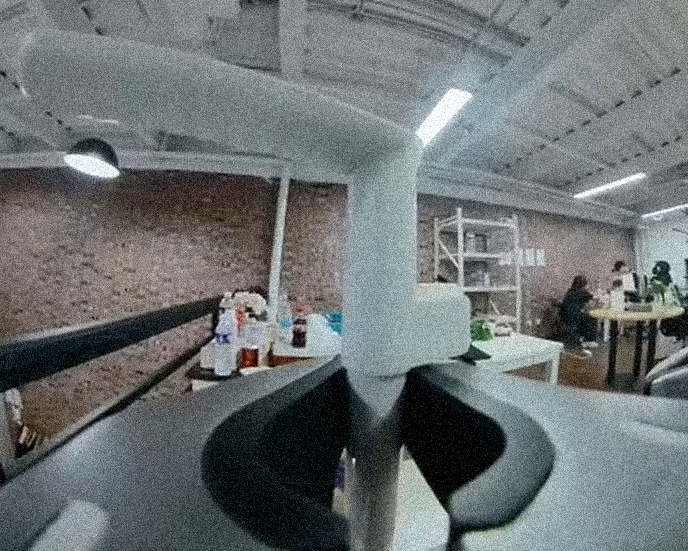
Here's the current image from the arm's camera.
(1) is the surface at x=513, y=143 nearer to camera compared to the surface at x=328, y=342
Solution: no
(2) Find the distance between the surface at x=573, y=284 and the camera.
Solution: 368 cm
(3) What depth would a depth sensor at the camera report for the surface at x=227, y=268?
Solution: 312 cm
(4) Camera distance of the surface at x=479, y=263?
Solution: 367 cm
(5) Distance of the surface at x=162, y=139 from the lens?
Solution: 286 cm
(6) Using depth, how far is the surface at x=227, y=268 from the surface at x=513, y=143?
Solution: 428 cm
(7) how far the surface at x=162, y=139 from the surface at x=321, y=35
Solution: 264 cm
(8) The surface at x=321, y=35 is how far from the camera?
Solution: 155 cm
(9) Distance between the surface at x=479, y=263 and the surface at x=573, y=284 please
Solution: 204 cm
